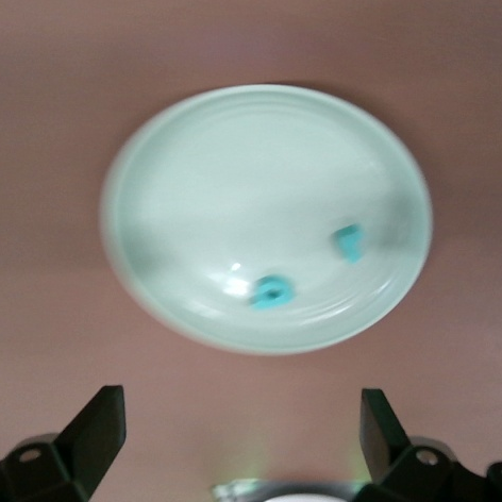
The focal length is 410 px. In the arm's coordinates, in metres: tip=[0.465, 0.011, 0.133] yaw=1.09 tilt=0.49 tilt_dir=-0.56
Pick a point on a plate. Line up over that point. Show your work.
Plate: at (267, 212)
Spot straight below the gripper: (263, 222)
Error right in the image ≈ 0.003 m
Error up in the image ≈ 0.007 m
Image right, in the arm's axes = (cos(yaw), sin(yaw)) = (cos(1.09), sin(1.09)) = (0.462, 0.887)
Image up, in the arm's axes = (-sin(yaw), cos(yaw)) = (-0.887, 0.462)
Move = error right × image right + error up × image up = 0.003 × (0.462, 0.887) + 0.007 × (-0.887, 0.462) = (-0.005, 0.006) m
New position = tip + move = (0.465, 0.011) + (-0.005, 0.006) = (0.460, 0.017) m
Distance to move = √((-0.005)² + 0.006²) = 0.008 m
Lined up already (within 0.02 m)? 0.008 < 0.02, so yes
